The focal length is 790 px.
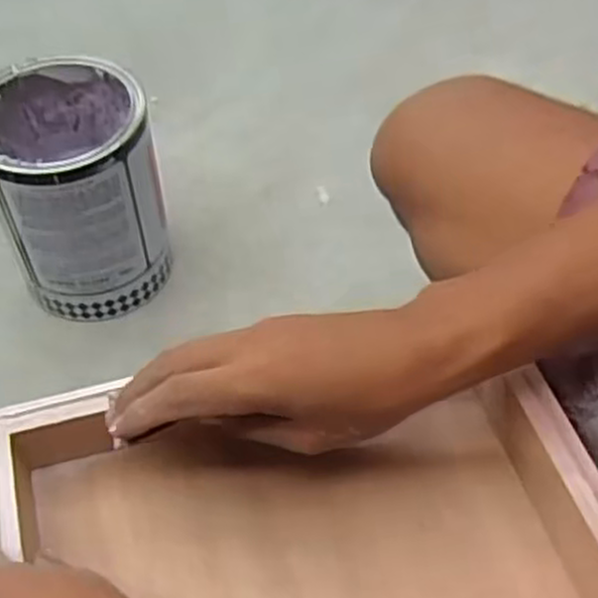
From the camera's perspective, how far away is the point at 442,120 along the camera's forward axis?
0.546m

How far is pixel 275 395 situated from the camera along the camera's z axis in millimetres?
379

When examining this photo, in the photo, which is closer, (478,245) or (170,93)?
(478,245)

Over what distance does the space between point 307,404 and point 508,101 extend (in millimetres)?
269

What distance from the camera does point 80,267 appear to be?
2.481ft

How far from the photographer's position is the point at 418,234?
1.797 feet

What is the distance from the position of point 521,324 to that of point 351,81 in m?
0.739

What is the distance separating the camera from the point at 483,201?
51.7cm

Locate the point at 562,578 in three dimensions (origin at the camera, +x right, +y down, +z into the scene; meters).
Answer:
(0.148, 0.157, 0.444)

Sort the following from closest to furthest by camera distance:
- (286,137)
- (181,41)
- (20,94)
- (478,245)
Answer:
1. (478,245)
2. (20,94)
3. (286,137)
4. (181,41)

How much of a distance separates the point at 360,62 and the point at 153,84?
275 mm

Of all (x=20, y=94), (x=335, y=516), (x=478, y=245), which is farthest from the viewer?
(x=20, y=94)

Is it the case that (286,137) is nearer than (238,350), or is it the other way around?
(238,350)

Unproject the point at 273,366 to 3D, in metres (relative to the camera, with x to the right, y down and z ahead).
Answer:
(-0.012, 0.032, 0.376)

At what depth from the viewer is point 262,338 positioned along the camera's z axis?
15.62 inches

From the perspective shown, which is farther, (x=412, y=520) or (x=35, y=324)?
(x=35, y=324)

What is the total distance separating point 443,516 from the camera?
1.523 feet

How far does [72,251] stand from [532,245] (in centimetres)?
46.9

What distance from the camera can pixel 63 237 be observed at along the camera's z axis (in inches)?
28.48

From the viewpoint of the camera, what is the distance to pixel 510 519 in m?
0.465

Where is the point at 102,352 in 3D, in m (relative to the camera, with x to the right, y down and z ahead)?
(-0.201, 0.055, 0.797)

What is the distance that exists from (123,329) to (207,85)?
1.297 ft

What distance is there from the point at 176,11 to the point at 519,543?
3.179 ft
